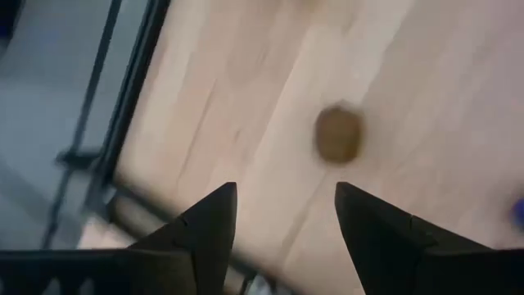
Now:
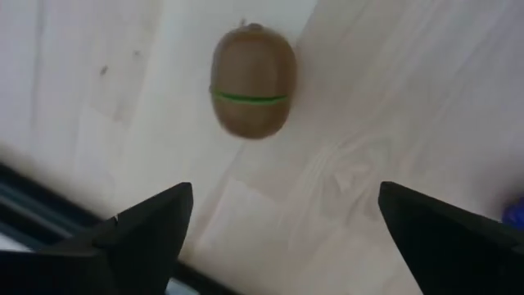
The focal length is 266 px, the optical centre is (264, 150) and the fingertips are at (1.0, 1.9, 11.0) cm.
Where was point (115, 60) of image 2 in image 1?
[246, 126]
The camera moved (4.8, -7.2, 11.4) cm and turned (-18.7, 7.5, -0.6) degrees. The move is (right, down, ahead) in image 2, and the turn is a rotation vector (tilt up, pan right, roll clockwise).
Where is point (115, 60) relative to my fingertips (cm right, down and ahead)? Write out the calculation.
Match in image 1: (246, 126)
Lens distortion: small
Without the rotation = (246, 126) rotated by (18.7, -7.5, 0.6) degrees = (208, 30)
Parallax in x = 208 - 115 = 93 px
Pixels from centre = 208 - 264 = -56 px
Depth = (focal length * move right - pixels from centre * move ahead) / parallax = (266 * 4.8 - (-56) * 11.4) / 93 = (1276.8 - (-638.4)) / 93 = 1915.2 / 93 = 20.6 cm
Right of the camera: about -11.7 cm
Down from the camera: about -7.0 cm
From the fingertips = (right, down, depth) - fingertips = (-11.7, -7.0, 20.6) - (1.0, 1.9, 11.0) = (-12.7, -8.9, 9.6) cm
Between the fingers? no
